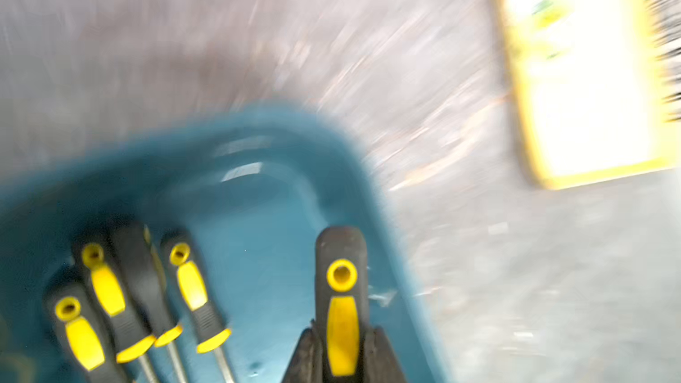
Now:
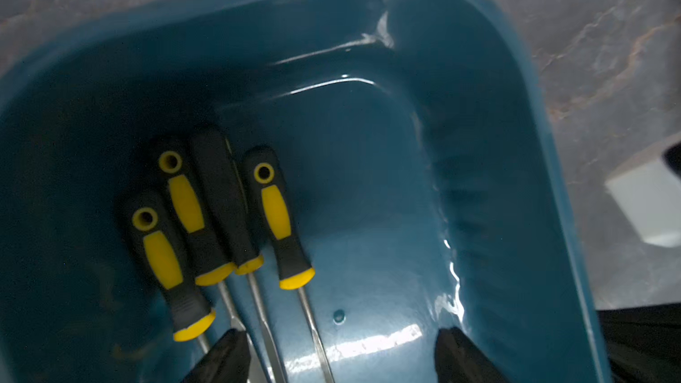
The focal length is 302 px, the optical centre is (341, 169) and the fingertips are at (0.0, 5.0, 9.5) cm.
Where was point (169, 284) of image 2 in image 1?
[90, 365]
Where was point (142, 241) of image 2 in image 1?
[64, 329]
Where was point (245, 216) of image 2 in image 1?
[163, 293]
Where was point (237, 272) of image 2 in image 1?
[157, 343]
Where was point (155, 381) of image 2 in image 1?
out of view
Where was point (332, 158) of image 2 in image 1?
[242, 231]
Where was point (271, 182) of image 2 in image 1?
[186, 260]
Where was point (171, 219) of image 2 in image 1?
[92, 305]
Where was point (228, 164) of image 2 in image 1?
[146, 250]
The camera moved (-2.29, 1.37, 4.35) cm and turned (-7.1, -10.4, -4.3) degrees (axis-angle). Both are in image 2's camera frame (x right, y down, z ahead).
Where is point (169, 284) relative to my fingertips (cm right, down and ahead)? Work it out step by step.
Same point in image 1: (90, 365)
Lens distortion: small
With the camera's turn undone = (90, 365) rotated by (7.1, 10.4, 4.3) degrees = (173, 283)
Parallax in x = 173 − 169 = 4 px, too small to triangulate
Depth by eye ≈ 12.2 cm
Right of the camera ≈ -7.0 cm
Down from the camera ≈ 4.3 cm
Offset = (right, down, depth) − fingertips = (-7.0, 4.3, 12.2) − (0.0, 5.0, 9.5) = (-7.0, -0.7, 2.7) cm
Would the fingertips close on that exact spot? no
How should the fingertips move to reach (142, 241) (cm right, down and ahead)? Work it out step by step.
Same point in image 1: (64, 329)
Lens distortion: small
With the camera's turn undone = (64, 329) rotated by (7.1, 10.4, 4.3) degrees = (153, 252)
Parallax in x = 153 − 142 = 11 px
Pixels from centre = 153 − 341 = -188 px
Depth = (focal length × move right − pixels from centre × move ahead) / parallax = (302 × (-2.29) − (-188) × 4.35) / 11 = (-691.58 − (-817.8)) / 11 = 126.22 / 11 = 11.5 cm
Right of the camera = (x − centre x) × depth / focal length = (142 − 341) × 11.5 / 302 = -7.6 cm
Down from the camera = (y − centre y) × depth / focal length = (241 − 169) × 11.5 / 302 = 2.7 cm
Offset = (right, down, depth) − fingertips = (-7.6, 2.7, 11.5) − (0.0, 5.0, 9.5) = (-7.6, -2.3, 2.0) cm
Would the fingertips close on that exact spot? no
